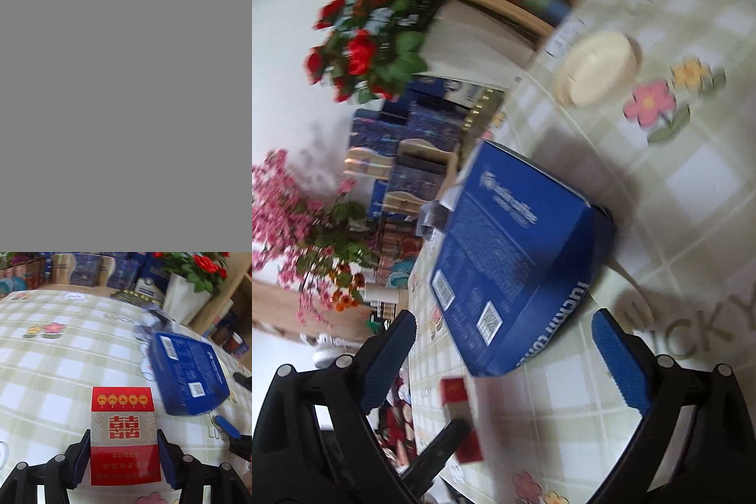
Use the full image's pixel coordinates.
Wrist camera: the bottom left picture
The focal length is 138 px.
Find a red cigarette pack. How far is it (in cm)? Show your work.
Pixel: (123, 440)
Edges: (90, 436), (156, 435)
Size in pixels = √((156 - 90)² + (436 - 435)²) = 66 px
True size ≈ 5.2 cm
Distance from the camera = focal length · true size / size in pixels = 138 · 5.2 / 66 = 10.9 cm
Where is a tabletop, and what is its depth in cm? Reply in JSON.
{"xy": [34, 372], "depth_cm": 16.0}
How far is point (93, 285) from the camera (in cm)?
46.4
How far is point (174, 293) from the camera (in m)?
0.374
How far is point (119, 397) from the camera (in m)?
0.115
